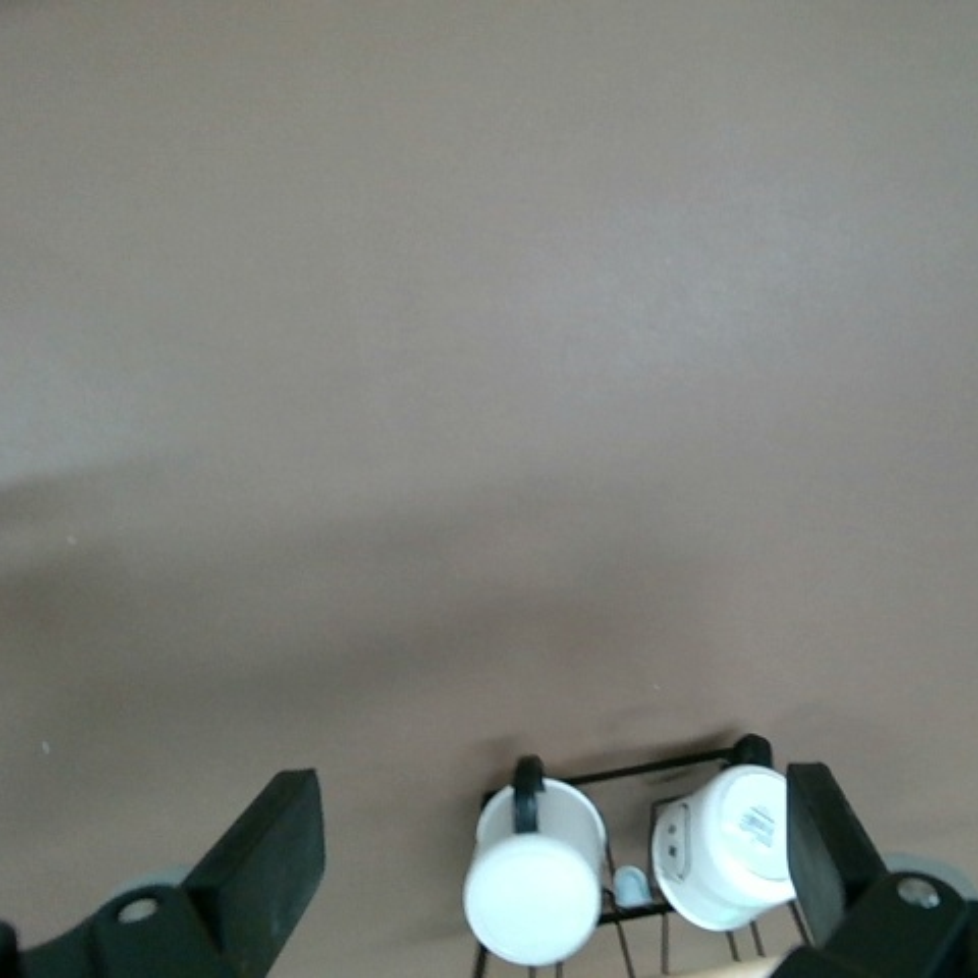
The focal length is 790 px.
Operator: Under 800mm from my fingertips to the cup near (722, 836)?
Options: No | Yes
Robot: Yes
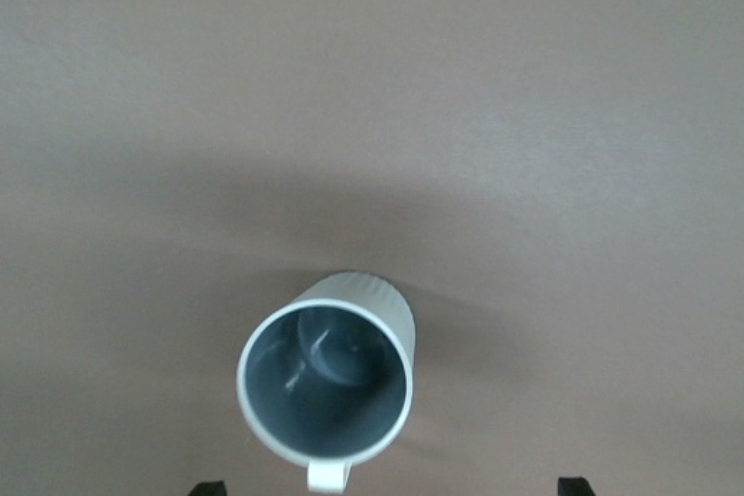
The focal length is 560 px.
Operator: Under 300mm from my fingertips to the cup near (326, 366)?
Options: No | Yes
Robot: Yes
